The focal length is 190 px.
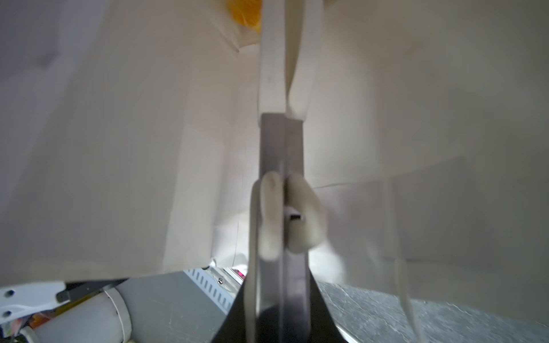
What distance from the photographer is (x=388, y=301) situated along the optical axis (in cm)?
21.0

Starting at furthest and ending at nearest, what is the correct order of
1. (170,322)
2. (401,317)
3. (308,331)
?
(170,322)
(401,317)
(308,331)

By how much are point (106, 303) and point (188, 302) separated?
0.287 metres

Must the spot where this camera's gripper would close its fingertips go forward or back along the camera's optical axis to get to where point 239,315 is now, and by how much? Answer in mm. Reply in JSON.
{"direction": "back", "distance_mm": 29}

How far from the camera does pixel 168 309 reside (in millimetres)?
410

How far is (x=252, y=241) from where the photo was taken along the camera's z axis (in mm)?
64

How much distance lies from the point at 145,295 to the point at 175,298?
113 mm

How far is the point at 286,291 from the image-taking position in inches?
2.40

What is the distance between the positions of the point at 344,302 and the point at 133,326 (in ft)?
1.834

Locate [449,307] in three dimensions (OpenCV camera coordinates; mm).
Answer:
(166, 129, 185)

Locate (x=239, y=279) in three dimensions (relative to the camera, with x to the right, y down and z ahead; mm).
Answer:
(-60, 173, 309)

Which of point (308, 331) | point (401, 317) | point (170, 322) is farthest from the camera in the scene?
point (170, 322)

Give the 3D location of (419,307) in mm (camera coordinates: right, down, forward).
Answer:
(145, 137, 197)

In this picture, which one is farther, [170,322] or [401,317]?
[170,322]

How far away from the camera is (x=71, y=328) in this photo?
42.4cm

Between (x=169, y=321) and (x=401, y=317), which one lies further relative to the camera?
(x=169, y=321)

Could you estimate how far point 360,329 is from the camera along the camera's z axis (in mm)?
228

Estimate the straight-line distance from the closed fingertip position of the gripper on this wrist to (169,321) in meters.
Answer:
0.475

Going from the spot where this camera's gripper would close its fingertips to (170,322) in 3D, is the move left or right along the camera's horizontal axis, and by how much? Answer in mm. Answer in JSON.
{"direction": "left", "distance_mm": 229}

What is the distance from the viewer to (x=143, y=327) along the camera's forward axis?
46.5 centimetres

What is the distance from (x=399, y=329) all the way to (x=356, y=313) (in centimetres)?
4.4

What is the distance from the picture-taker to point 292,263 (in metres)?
0.063

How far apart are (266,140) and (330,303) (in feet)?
0.820

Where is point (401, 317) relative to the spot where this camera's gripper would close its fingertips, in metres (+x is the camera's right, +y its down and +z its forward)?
(0.134, 0.103, 0.112)

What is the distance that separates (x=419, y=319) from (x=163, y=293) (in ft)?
1.503

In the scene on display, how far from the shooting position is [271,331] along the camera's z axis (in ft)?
0.188
